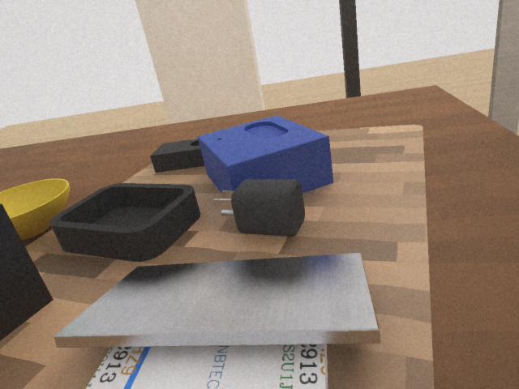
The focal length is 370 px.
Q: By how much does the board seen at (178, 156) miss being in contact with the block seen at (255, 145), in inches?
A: 1 in
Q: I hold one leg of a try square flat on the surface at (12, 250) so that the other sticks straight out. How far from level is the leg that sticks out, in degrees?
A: 0 deg
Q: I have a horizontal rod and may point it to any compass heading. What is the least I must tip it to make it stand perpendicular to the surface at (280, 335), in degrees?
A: 16 deg
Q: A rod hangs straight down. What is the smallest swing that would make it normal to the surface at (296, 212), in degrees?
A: 90 deg
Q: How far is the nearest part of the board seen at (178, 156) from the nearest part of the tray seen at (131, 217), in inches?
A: 3 in
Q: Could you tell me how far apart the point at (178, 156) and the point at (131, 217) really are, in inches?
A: 4 in
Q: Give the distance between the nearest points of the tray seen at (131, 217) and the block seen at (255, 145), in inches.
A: 1 in
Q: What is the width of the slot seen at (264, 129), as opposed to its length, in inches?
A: 1 in
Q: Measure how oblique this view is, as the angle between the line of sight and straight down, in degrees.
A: 65 deg
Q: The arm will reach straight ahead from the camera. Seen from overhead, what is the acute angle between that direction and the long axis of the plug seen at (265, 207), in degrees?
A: 63 deg
